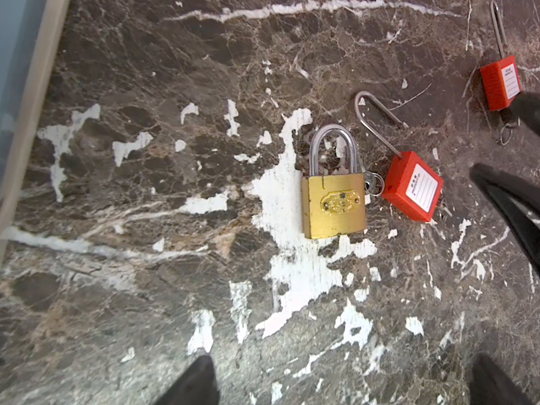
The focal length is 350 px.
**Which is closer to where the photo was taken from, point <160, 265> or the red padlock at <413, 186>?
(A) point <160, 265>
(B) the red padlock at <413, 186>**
(A) point <160, 265>

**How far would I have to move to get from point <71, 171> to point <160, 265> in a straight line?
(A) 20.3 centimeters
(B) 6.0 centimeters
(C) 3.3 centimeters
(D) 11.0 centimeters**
(B) 6.0 centimeters

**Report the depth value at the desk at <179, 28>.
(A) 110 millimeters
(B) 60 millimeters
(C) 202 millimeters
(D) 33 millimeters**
(C) 202 millimeters

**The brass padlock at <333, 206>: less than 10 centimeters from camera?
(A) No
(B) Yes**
(A) No

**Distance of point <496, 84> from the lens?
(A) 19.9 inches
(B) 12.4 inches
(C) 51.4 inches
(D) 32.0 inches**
(B) 12.4 inches

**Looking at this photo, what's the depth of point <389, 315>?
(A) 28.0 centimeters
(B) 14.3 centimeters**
(A) 28.0 centimeters

